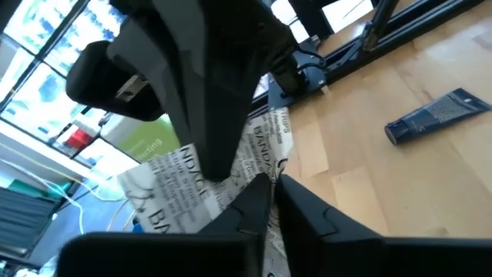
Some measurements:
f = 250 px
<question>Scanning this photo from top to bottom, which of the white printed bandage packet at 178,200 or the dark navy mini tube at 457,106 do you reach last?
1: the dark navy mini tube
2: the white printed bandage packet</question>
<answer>2</answer>
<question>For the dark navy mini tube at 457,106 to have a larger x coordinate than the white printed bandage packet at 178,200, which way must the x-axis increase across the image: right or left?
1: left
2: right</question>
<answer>2</answer>
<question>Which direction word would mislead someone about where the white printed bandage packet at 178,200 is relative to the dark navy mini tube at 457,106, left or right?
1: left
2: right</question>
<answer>2</answer>
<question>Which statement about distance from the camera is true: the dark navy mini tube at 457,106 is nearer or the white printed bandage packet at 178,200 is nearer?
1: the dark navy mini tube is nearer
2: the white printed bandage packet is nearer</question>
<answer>2</answer>
